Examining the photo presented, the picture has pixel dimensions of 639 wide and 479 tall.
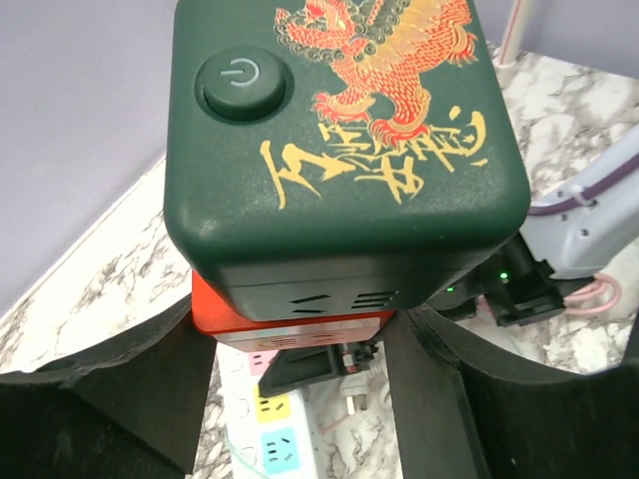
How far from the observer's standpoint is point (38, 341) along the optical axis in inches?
20.96

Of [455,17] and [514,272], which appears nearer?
[455,17]

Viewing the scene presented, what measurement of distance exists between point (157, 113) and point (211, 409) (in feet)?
1.535

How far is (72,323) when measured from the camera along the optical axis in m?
0.539

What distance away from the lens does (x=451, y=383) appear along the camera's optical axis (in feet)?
0.237

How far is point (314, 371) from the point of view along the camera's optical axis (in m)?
0.340

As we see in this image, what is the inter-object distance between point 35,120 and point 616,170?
2.002 feet

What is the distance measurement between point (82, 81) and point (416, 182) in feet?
1.984

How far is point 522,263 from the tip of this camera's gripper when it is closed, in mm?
225

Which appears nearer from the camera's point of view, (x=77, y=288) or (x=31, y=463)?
(x=31, y=463)

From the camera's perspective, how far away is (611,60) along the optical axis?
2.133 feet

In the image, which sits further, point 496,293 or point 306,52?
point 496,293

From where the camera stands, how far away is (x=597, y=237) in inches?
10.31

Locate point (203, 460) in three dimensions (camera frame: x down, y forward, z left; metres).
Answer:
(0.244, 0.437, 0.134)

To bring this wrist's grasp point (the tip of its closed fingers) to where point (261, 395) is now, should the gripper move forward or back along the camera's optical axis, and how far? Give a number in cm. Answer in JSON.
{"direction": "forward", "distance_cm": 20.5}

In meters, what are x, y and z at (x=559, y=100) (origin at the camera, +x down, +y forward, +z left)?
(-0.232, 0.622, -0.382)

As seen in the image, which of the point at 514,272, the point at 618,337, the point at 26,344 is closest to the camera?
the point at 514,272

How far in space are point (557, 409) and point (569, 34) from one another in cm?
81.3

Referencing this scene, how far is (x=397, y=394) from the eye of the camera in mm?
118

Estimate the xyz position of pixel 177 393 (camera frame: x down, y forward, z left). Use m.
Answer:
(0.038, 0.098, 0.037)

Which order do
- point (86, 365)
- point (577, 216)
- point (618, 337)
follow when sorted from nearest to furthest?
point (86, 365)
point (577, 216)
point (618, 337)

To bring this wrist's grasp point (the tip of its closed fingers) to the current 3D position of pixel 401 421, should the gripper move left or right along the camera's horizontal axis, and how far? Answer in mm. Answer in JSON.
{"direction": "right", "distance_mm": 30}

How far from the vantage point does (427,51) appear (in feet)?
0.209

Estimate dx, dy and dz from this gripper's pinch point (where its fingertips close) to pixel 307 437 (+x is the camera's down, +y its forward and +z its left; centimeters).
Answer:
(17.2, 23.4, 0.9)

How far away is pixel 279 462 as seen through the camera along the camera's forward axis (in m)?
0.379

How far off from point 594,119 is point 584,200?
441 millimetres
